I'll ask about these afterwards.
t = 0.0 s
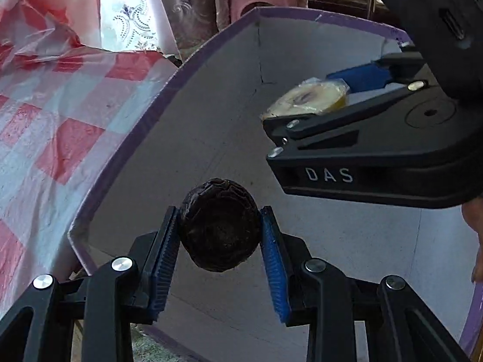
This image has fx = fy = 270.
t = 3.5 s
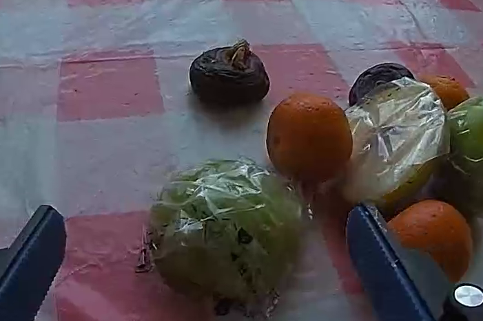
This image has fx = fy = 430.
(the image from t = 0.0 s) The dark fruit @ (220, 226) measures 3.6 centimeters across.
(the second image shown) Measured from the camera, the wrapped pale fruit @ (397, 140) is 17.1 centimeters away.
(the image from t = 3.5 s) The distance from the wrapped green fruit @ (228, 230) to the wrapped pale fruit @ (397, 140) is 8.7 centimeters.
